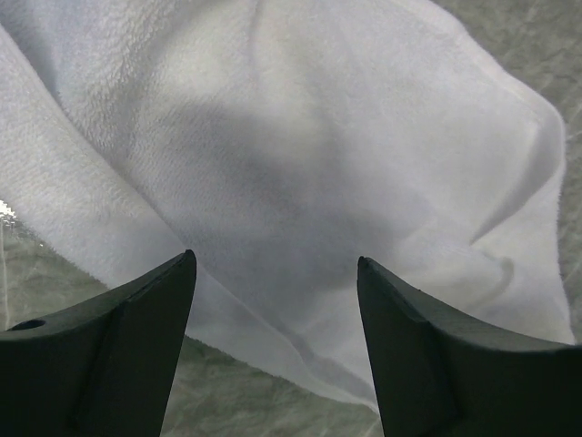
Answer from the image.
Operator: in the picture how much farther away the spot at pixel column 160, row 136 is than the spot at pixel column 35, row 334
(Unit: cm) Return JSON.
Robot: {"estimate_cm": 8.9}
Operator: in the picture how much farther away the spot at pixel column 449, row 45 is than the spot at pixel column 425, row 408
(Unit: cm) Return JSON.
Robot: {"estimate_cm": 11.4}
